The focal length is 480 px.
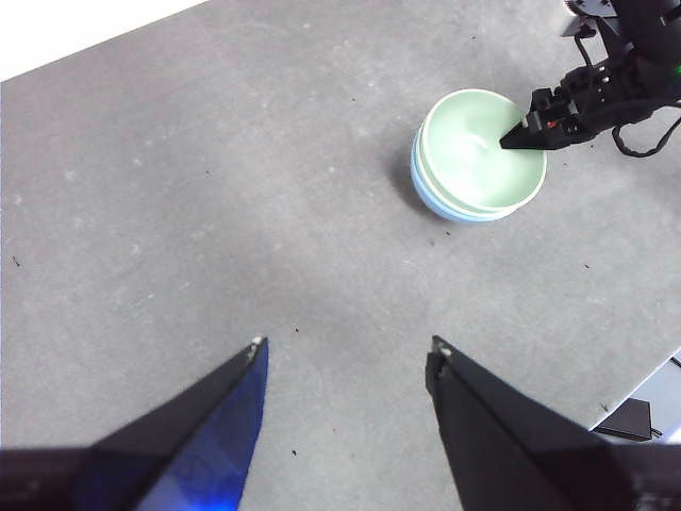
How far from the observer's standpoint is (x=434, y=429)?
0.486 meters

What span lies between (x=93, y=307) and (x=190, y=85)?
1.099 ft

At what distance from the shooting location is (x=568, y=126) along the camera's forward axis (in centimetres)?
48.8

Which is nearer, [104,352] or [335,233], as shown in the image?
[104,352]

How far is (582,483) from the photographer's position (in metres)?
0.062

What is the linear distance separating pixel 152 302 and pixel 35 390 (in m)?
0.137

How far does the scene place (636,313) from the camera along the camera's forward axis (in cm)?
55.6

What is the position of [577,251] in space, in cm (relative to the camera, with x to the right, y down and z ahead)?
(27.8, -0.5, 58.9)

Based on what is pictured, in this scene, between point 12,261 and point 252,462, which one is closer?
point 252,462

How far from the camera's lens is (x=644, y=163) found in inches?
25.89

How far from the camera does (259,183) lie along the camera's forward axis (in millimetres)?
610

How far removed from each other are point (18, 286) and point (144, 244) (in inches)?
5.41

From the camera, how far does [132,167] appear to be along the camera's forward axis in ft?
2.008

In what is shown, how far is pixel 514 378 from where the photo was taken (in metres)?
0.514

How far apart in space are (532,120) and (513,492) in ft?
1.605

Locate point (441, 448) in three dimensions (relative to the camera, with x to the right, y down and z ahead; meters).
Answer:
(0.091, 0.190, 0.478)

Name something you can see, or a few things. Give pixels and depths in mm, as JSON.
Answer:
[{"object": "stacked bowls", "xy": [477, 158], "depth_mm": 565}]

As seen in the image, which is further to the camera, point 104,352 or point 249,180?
point 249,180
